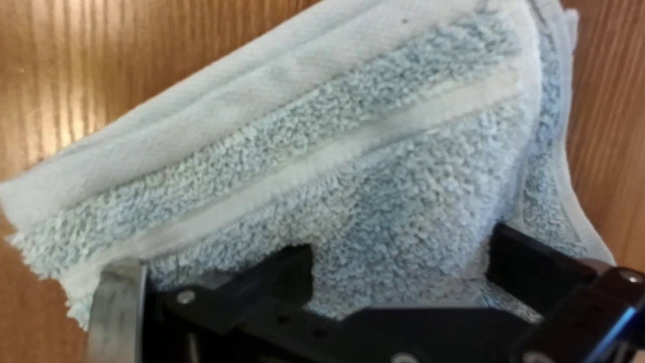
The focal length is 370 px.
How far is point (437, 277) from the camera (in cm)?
13.1
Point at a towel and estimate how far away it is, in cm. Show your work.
Location: (383, 201)
Endpoints: (35, 166), (566, 156)
Apparent size = √((566 - 35)² + (166 - 156)²) = 531 px
True size ≈ 17.3 cm
Depth = focal length × true size / apparent size = 370 × 17.3 / 531 = 12.1 cm
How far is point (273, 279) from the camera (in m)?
0.109
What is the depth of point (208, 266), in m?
0.120
